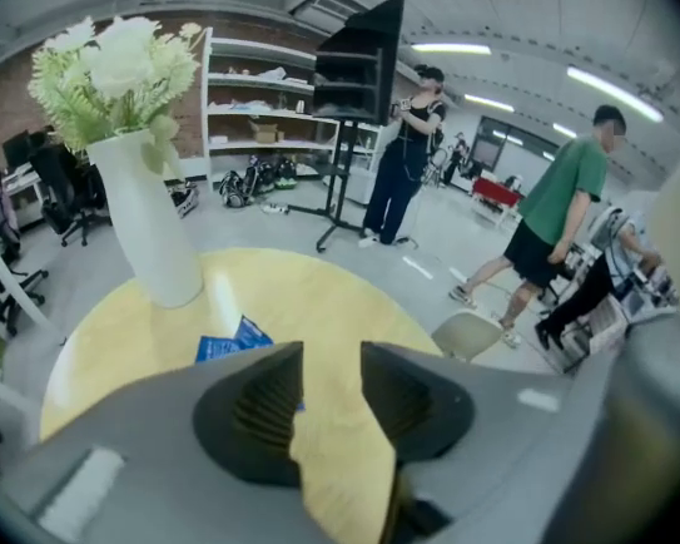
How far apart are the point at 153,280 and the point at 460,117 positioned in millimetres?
7392

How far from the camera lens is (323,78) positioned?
1.104m

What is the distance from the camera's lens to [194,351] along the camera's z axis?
0.201m

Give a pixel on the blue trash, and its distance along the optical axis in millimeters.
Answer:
(228, 342), 203 millimeters

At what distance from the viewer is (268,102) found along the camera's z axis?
1967 millimetres

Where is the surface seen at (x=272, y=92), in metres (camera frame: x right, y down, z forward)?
(-0.949, -2.568, 1.895)

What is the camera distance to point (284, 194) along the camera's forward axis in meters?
2.287

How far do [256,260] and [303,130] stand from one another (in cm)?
329.3

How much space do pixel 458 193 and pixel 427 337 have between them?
591.0cm

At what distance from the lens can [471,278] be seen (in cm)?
133.6

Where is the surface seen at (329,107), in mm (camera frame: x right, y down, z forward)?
(-64, -1335, 1199)

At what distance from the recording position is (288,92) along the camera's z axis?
6.566 ft

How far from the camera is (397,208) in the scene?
160.8 cm

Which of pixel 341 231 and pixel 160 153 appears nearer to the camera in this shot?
pixel 160 153

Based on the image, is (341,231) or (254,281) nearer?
(254,281)

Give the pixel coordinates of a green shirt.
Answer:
(560, 212)

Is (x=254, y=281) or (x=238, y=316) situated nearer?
(x=238, y=316)

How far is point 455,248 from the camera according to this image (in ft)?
6.858

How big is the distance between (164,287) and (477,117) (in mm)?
7289
